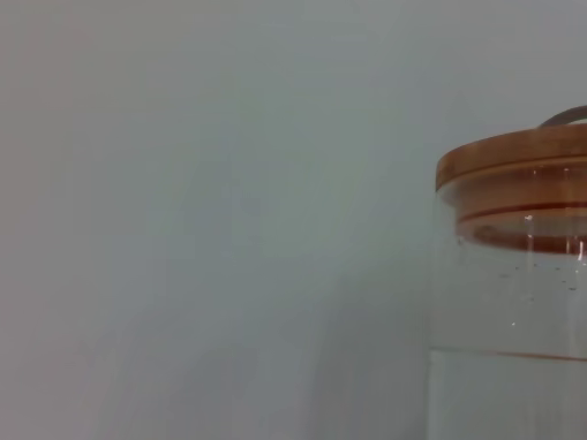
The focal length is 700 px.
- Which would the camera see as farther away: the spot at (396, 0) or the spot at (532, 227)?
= spot at (396, 0)
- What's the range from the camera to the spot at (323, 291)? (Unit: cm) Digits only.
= 40.6
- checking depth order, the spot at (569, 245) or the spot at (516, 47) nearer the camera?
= spot at (569, 245)
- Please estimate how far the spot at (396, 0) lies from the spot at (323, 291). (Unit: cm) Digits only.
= 18.9
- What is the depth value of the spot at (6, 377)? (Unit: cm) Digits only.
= 39.2
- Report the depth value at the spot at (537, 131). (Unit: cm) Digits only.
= 27.9
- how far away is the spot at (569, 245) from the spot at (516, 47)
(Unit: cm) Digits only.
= 17.9
